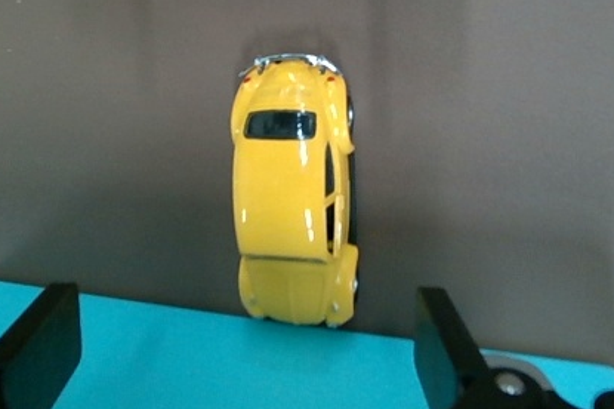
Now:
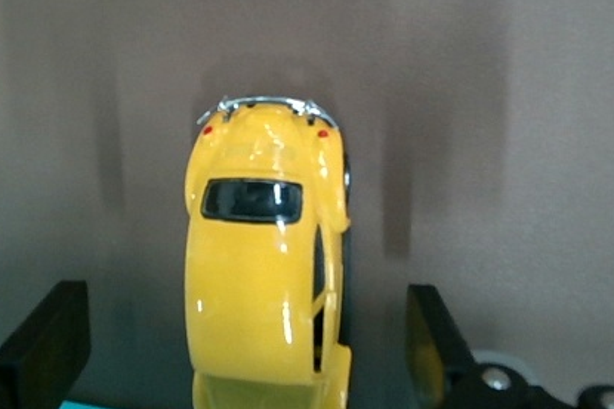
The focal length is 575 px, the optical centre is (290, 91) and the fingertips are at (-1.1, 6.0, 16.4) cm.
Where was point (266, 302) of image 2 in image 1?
[291, 196]
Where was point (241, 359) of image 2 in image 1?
[273, 236]
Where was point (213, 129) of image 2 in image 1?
[251, 79]
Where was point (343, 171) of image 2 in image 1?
[347, 108]
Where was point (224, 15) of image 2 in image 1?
out of view
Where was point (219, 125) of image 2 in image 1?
[255, 76]
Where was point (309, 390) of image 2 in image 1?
[325, 269]
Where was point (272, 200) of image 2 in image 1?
[295, 124]
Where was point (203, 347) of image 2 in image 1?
[246, 230]
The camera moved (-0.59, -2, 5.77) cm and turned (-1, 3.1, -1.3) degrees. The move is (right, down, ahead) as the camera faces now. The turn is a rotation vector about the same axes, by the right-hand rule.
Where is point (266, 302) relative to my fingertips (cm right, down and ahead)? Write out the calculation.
Match in image 1: (291, 196)
Lens distortion: small
With the camera's turn undone = (291, 196) rotated by (1, -3.1, 1.3) degrees = (258, 185)
Parallax in y = 185 - 302 = -117 px
Pixels from centre = 185 - 91 = 94 px
Depth = (focal length × move down - pixels from centre × move ahead) / parallax = (575 × (-2) - 94 × 5.77) / (-117) = (-1150 - 542.38) / (-117) = -1692.38 / (-117) = 14.5 cm
Right of the camera = (x - centre x) × depth / focal length = (266 - 290) × 14.5 / 575 = -0.6 cm
Down from the camera = (y - centre y) × depth / focal length = (302 - 91) × 14.5 / 575 = 5.3 cm
Offset = (right, down, depth) - fingertips = (-0.6, 5.3, 14.5) - (-1.1, 6.0, 16.4) = (0.5, -0.7, -1.9) cm
If I closed now, would that point be between the fingertips? yes
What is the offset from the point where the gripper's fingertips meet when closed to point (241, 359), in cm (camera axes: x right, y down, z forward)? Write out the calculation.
Match in image 1: (273, 236)
Lens distortion: small
With the camera's turn undone = (273, 236) rotated by (1, -3.1, 1.3) degrees = (239, 225)
Parallax in y = 225 - 359 = -134 px
Pixels from centre = 225 - 91 = 134 px
Depth = (focal length × move down - pixels from centre × move ahead) / parallax = (575 × (-2) - 134 × 5.77) / (-134) = (-1150 - 773.18) / (-134) = -1923.18 / (-134) = 14.4 cm
Right of the camera = (x - centre x) × depth / focal length = (241 - 290) × 14.4 / 575 = -1.2 cm
Down from the camera = (y - centre y) × depth / focal length = (359 - 91) × 14.4 / 575 = 6.7 cm
Offset = (right, down, depth) - fingertips = (-1.2, 6.7, 14.4) - (-1.1, 6.0, 16.4) = (-0.1, 0.7, -2.0) cm
If I closed now, would that point be between the fingertips? yes
